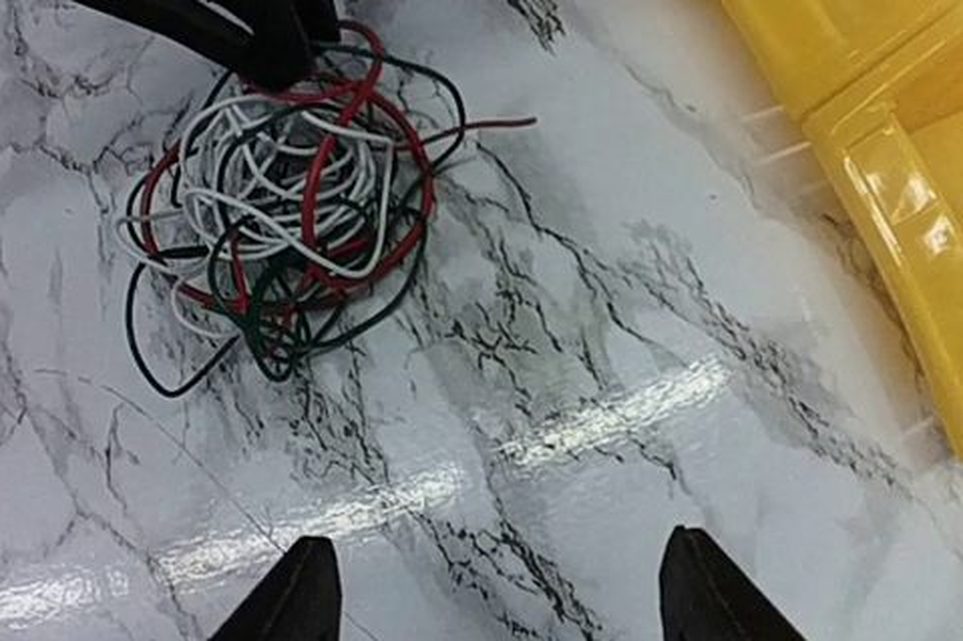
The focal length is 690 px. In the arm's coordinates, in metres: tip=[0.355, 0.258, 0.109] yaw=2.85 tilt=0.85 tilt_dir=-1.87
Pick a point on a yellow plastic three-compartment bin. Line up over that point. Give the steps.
Yellow plastic three-compartment bin: at (943, 5)
Where the gripper would land: (496, 536)
Gap right in the image ≈ 0.130 m
Gap up in the image ≈ 0.132 m
Image right, in the arm's axes = (cos(yaw), sin(yaw)) = (cos(2.85), sin(2.85)) = (-0.958, 0.287)
Image up, in the arm's axes = (-sin(yaw), cos(yaw)) = (-0.287, -0.958)
Move = gap right * image right + gap up * image up = 0.130 * (-0.958, 0.287) + 0.132 * (-0.287, -0.958) = (-0.162, -0.089) m
New position = tip + move = (0.355, 0.258) + (-0.162, -0.089) = (0.193, 0.169) m
Distance to move = sqrt((-0.162)^2 + (-0.089)^2) = 0.185 m
Lined up before the move (within 0.02 m)? 0.185 >= 0.02, so no
